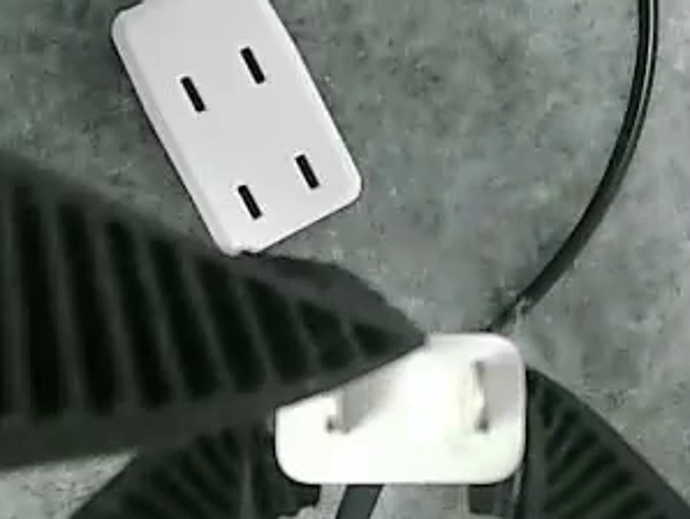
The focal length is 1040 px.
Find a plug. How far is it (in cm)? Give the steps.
Pixel: (228, 93)
Edge pixels: (153, 128), (298, 56)
Span in pixels = √((298 − 153)² + (128 − 56)²) = 162 px
Real span ≈ 2.9 cm
Depth = focal length × real span ÷ span in pixels = 1040 × 2.9 ÷ 162 = 18.6 cm
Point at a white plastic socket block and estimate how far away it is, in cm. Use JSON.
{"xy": [434, 418], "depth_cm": 10.7}
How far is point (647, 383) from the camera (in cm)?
24.6
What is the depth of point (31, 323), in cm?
6.5
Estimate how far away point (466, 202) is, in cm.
22.7
